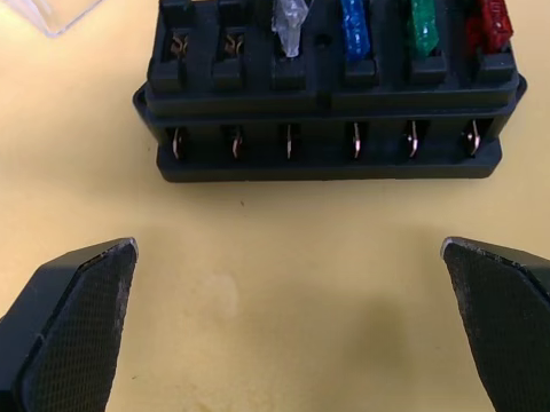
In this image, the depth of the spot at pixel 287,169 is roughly 11.9 cm.
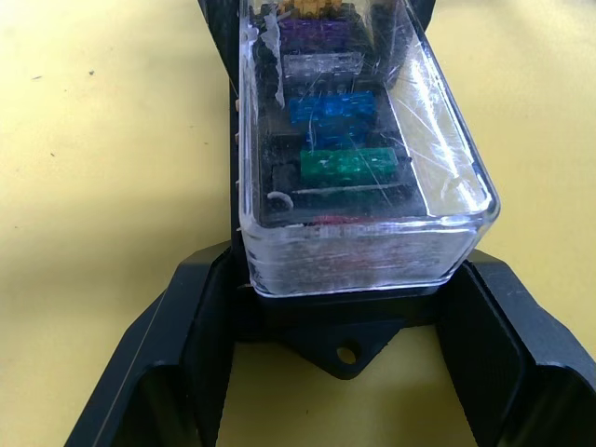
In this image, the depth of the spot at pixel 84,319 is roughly 9.3 cm.
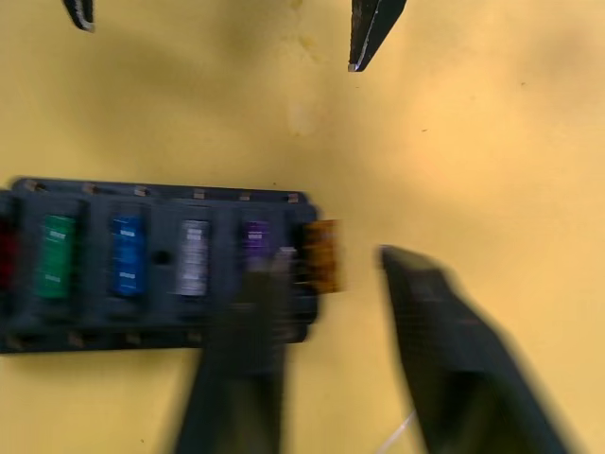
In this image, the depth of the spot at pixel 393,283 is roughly 9.3 cm.
